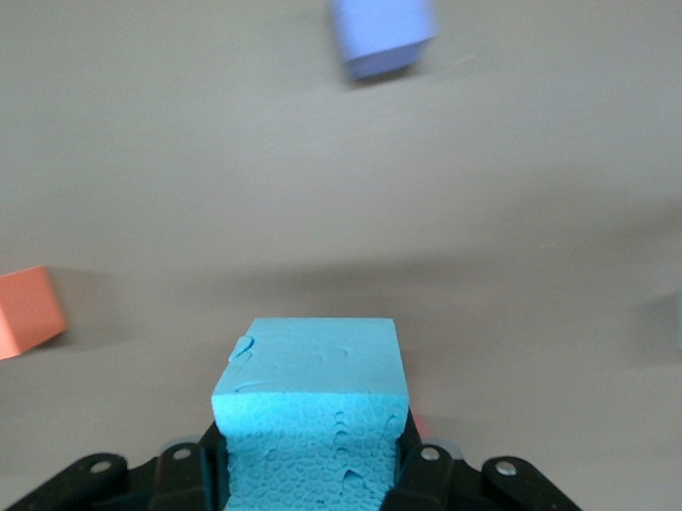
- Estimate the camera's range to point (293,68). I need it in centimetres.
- approximately 34.5 cm
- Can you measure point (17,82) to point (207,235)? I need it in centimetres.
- approximately 19.8 cm
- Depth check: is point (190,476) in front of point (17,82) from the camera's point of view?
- yes
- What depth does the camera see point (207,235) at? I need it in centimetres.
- approximately 36.9 cm
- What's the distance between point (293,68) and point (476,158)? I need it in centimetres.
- approximately 17.5 cm
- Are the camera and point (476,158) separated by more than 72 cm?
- no
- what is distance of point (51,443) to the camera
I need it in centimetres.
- approximately 40.1 cm
